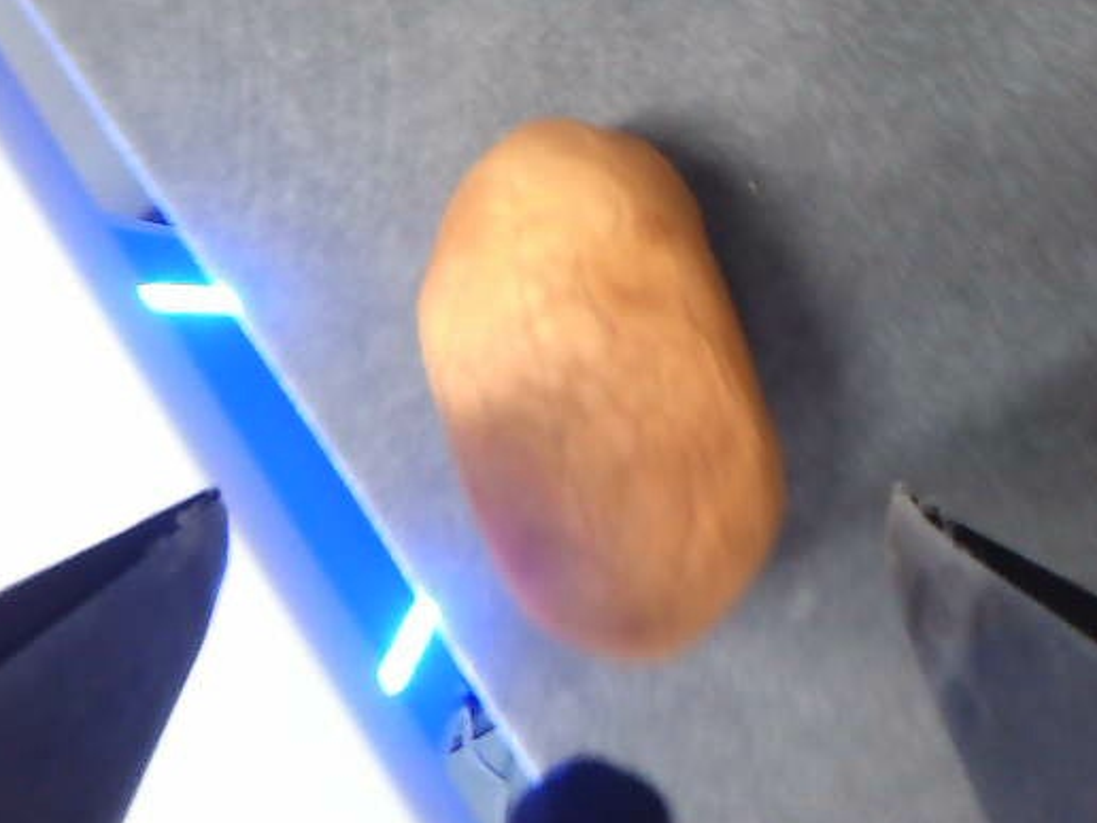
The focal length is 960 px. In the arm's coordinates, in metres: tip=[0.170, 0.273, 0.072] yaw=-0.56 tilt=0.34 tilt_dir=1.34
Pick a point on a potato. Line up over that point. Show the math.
Potato: at (596, 388)
Where the gripper would land: (590, 485)
Error right in the picture ≈ 0.001 m
Error up in the picture ≈ 0.016 m
Picture right, in the arm's axes = (cos(yaw), sin(yaw)) = (cos(-0.56), sin(-0.56)) = (0.847, -0.531)
Picture up, in the arm's axes = (-sin(yaw), cos(yaw)) = (0.531, 0.847)
Move = error right × picture right + error up × picture up = 0.001 × (0.847, -0.531) + 0.016 × (0.531, 0.847) = (0.009, 0.013) m
New position = tip + move = (0.170, 0.273) + (0.009, 0.013) = (0.179, 0.286) m
Length of the move = √(0.009² + 0.013²) = 0.016 m
Lined up before the move (within 0.02 m)? 0.016 < 0.02, so yes
